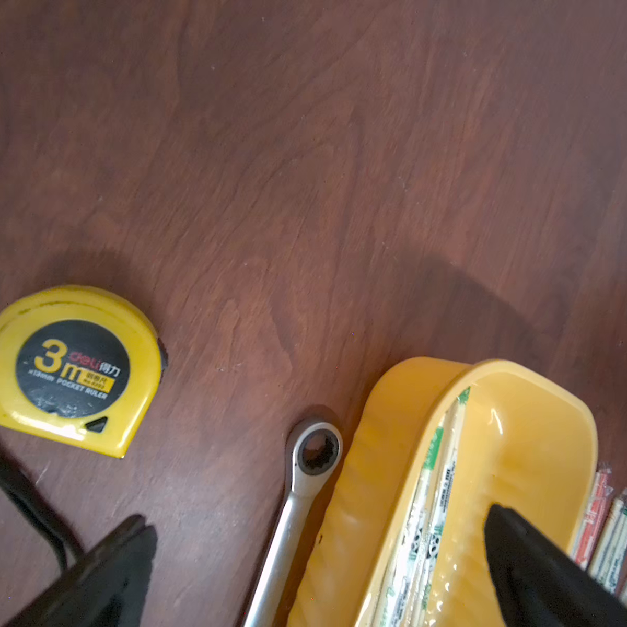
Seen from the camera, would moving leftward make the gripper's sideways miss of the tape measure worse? no
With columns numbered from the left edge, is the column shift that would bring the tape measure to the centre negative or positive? positive
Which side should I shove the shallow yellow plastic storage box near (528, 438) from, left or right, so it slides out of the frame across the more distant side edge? right
